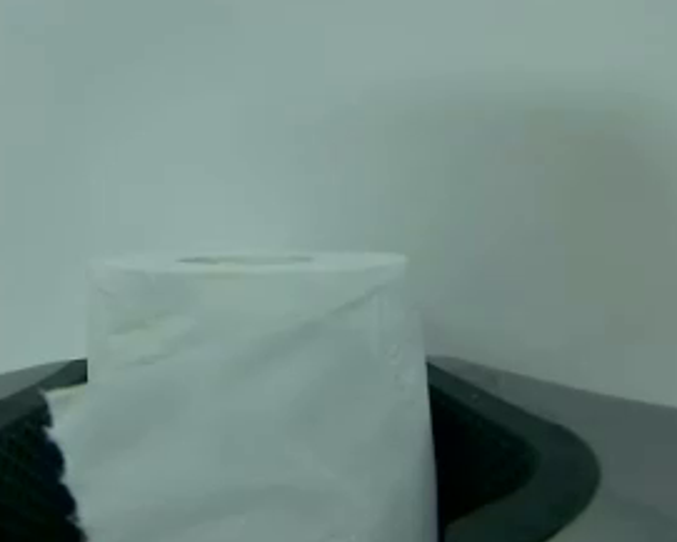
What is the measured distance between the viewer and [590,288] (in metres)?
0.195

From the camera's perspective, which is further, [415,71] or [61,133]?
[415,71]

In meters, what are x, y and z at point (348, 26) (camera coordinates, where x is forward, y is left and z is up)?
(0.167, -0.010, 0.122)

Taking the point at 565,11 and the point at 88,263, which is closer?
the point at 88,263

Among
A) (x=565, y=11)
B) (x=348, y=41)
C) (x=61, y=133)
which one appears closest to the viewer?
(x=61, y=133)

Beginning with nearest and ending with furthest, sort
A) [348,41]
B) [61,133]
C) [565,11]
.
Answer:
[61,133], [348,41], [565,11]

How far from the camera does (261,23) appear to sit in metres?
0.157

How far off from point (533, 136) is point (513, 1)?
89 millimetres

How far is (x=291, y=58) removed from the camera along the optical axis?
160mm

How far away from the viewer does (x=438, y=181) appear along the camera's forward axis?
0.575ft

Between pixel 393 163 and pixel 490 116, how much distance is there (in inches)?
2.44

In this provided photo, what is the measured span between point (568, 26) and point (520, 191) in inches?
4.88

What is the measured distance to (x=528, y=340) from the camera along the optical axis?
186 millimetres

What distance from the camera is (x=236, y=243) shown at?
0.156m

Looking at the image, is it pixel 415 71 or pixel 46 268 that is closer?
pixel 46 268

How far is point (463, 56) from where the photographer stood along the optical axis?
180 millimetres

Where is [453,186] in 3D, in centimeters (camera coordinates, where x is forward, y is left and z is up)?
(17.7, -5.5, 3.8)

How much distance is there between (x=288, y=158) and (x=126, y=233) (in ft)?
0.261

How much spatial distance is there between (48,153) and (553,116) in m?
0.263

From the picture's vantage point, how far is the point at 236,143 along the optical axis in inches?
6.10

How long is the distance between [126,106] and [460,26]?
18.3cm

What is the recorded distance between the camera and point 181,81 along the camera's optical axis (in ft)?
0.488

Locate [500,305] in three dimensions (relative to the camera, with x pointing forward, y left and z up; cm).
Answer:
(18.2, -7.6, -1.8)
